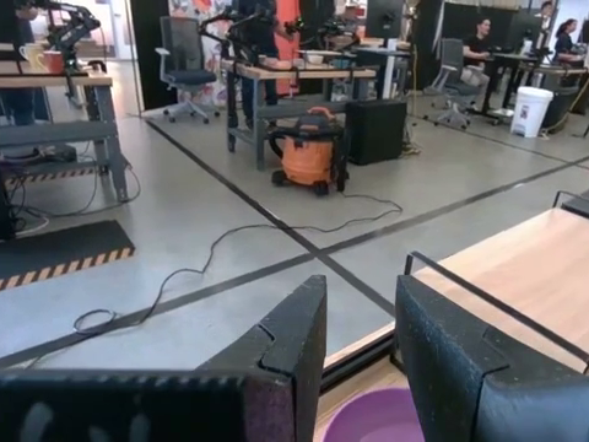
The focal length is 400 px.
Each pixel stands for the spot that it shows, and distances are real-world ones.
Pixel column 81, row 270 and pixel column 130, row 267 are 0.243 m apart.
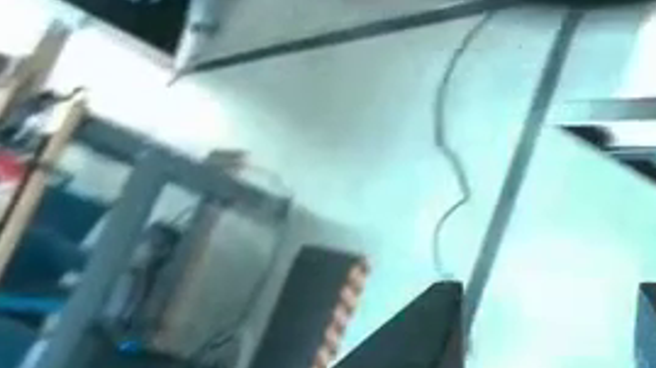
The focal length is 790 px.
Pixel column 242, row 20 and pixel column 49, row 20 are 1.158 m apart.
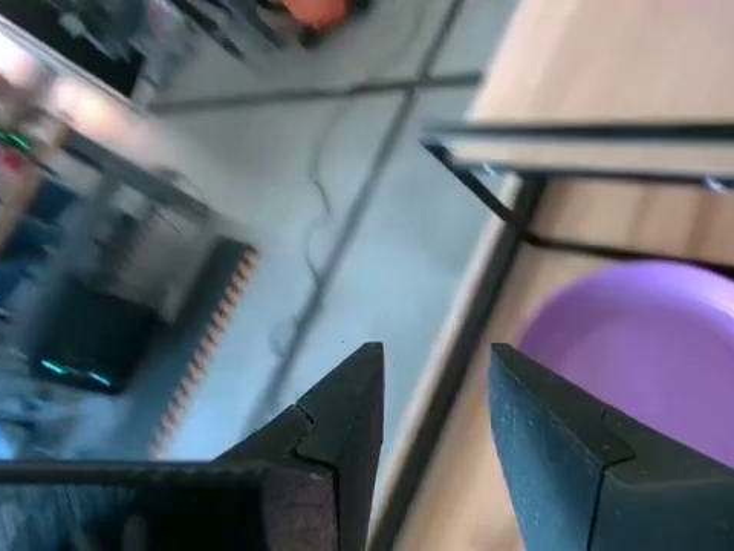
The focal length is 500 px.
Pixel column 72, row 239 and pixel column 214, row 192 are 0.828 m apart.
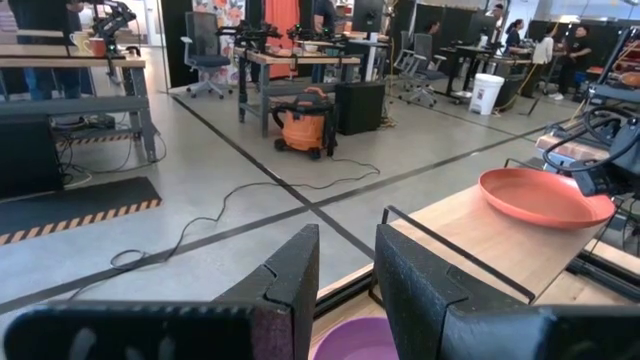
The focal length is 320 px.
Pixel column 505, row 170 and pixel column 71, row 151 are 3.125 m apart.
